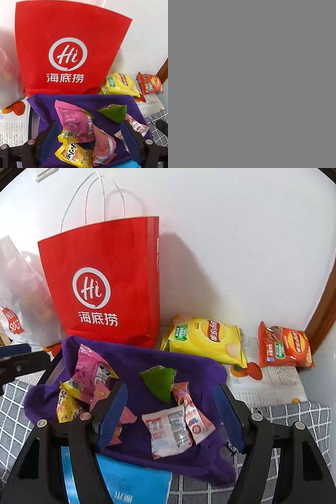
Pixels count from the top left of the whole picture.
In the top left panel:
- the green triangular packet at (113, 113) real width (centimeters): 4.9
- real distance the green triangular packet at (113, 113) to the red paper bag at (68, 48) (centimeters): 20.8
- max dimension of the green triangular packet at (113, 113) (centimeters): 8.5
